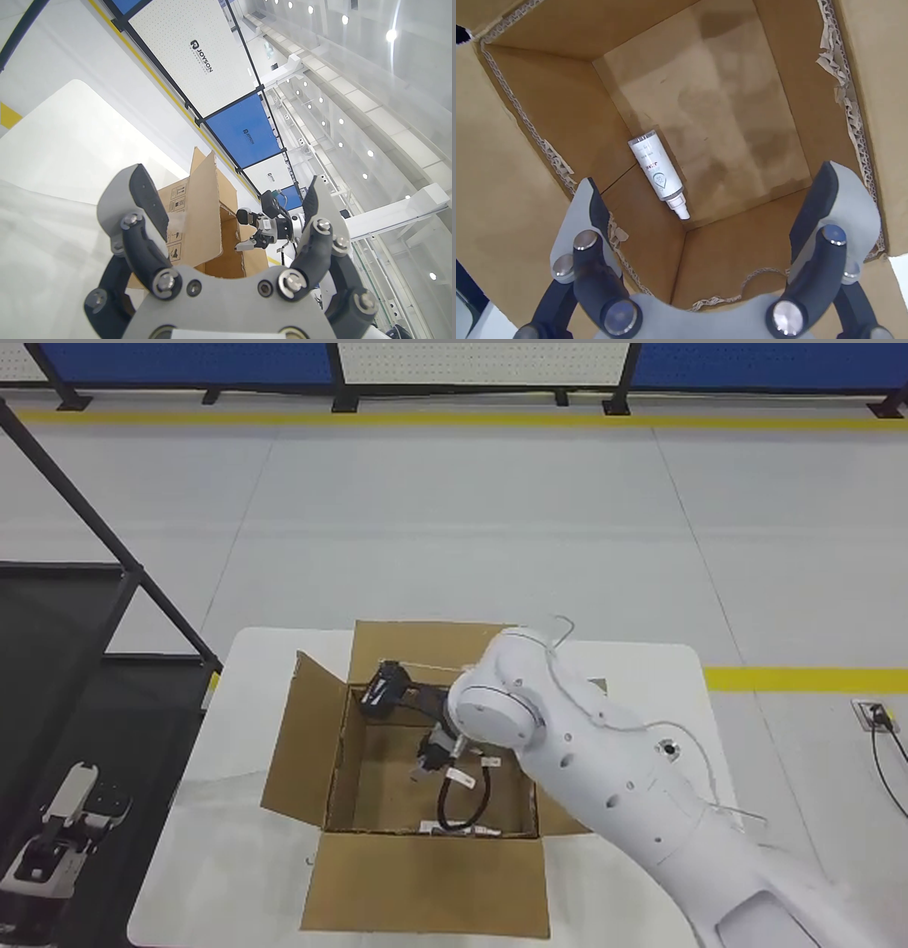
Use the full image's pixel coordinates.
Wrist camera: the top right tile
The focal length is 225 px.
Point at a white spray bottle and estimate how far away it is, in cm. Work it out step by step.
Pixel: (659, 172)
Opposite edges: (640, 135), (687, 219)
Size in the image = √((687 - 640)² + (219 - 135)²) = 96 px
Physical size ≈ 14.0 cm
Distance = focal length · physical size / size in the image = 225 · 14.0 / 96 = 32.8 cm
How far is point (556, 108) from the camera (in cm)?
20.5
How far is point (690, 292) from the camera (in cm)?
25.9
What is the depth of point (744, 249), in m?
0.282
